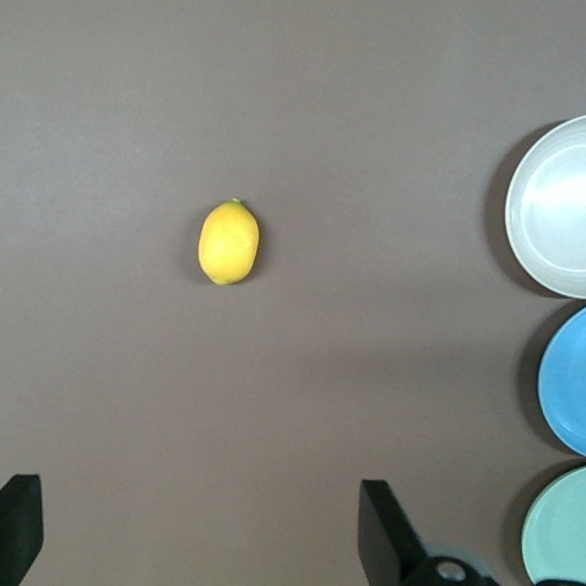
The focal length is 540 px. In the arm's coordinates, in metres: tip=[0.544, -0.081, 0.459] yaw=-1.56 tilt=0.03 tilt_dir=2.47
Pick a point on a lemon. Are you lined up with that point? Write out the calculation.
Lemon: at (228, 234)
Spot straight below the gripper: (234, 311)
Offset right in the image ≈ -0.003 m
Offset up in the image ≈ 0.088 m
Image right, in the arm's axes = (cos(yaw), sin(yaw)) = (cos(-1.56), sin(-1.56)) = (0.011, -1.000)
Image up, in the arm's axes = (-sin(yaw), cos(yaw)) = (1.000, 0.011)
Move = offset right × image right + offset up × image up = -0.003 × (0.011, -1.000) + 0.088 × (1.000, 0.011) = (0.088, 0.004) m
Target = tip + move = (0.544, -0.081) + (0.088, 0.004) = (0.632, -0.077) m
Distance to move = √(0.088² + 0.004²) = 0.088 m
Lined up (within 0.02 m)? 0.088 ≥ 0.02, so no
